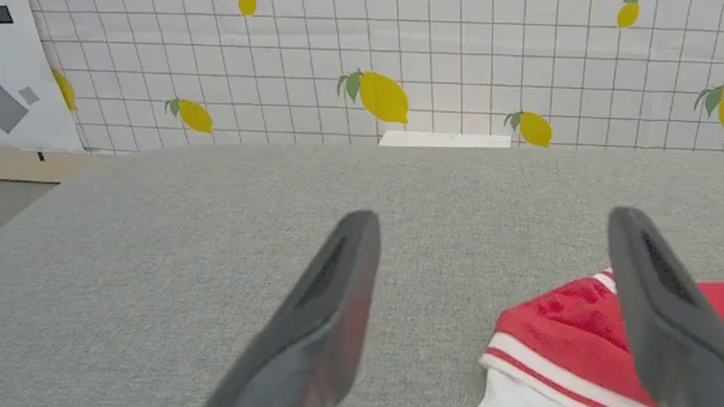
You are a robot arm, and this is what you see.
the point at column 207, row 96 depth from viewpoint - 106.8 centimetres
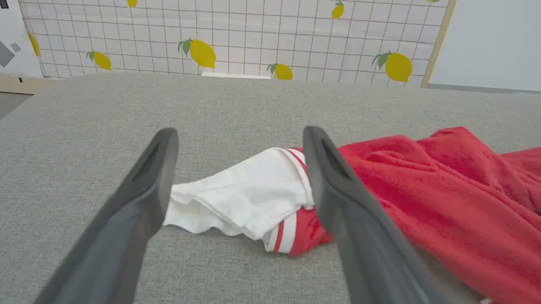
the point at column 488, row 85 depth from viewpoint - 118.8 centimetres
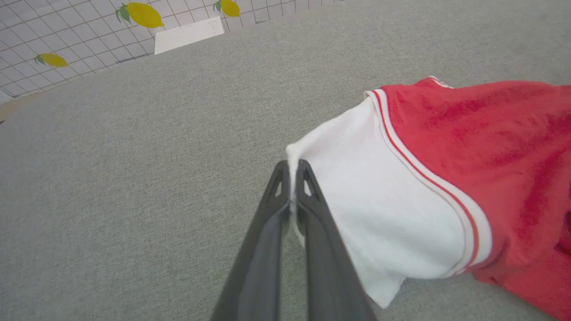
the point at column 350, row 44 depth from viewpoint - 26.6 centimetres
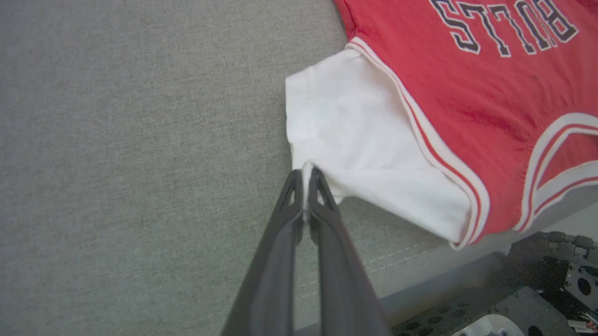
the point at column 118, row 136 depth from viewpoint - 13.4 centimetres
